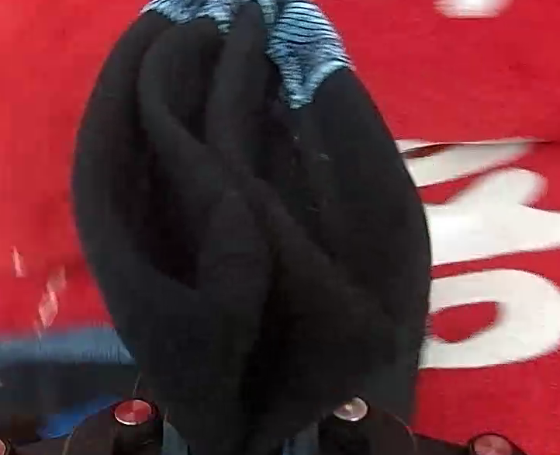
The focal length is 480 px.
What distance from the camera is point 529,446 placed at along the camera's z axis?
0.702 feet

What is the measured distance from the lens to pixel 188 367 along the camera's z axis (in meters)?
0.091

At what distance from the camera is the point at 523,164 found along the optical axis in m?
0.298

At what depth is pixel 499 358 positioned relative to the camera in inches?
9.79

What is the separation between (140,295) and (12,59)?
0.305 meters

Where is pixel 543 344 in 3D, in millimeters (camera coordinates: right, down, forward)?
(151, 68, 238)

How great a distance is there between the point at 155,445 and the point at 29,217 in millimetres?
449

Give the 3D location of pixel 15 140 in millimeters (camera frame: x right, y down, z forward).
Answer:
(-231, -75, 367)

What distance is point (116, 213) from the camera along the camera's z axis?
9.9 cm

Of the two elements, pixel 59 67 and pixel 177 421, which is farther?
pixel 59 67

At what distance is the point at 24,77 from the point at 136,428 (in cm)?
32.7

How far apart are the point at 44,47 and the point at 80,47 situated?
0.108ft

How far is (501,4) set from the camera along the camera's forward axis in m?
0.208

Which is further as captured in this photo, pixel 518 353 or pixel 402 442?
pixel 518 353

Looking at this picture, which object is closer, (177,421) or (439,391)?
(177,421)

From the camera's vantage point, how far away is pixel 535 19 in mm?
209

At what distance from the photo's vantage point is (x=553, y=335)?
23.7 cm

